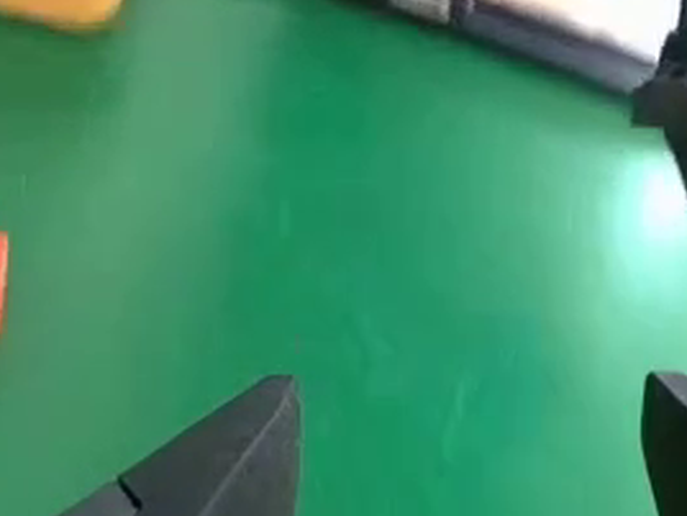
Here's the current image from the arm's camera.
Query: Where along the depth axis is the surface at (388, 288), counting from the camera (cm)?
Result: I'd estimate 43.7 centimeters.
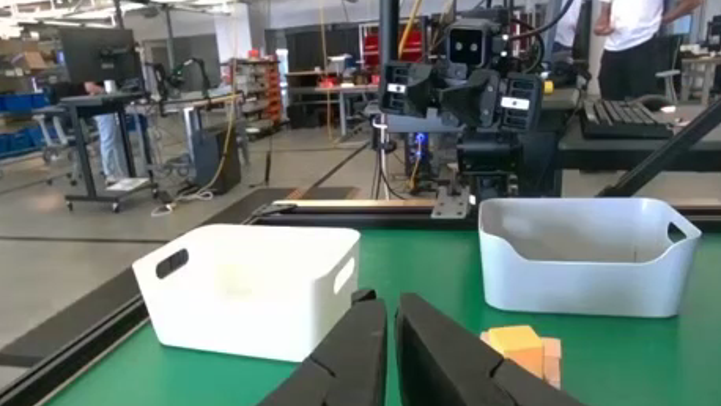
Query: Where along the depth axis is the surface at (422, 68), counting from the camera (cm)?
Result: I'd estimate 57.9 centimeters.
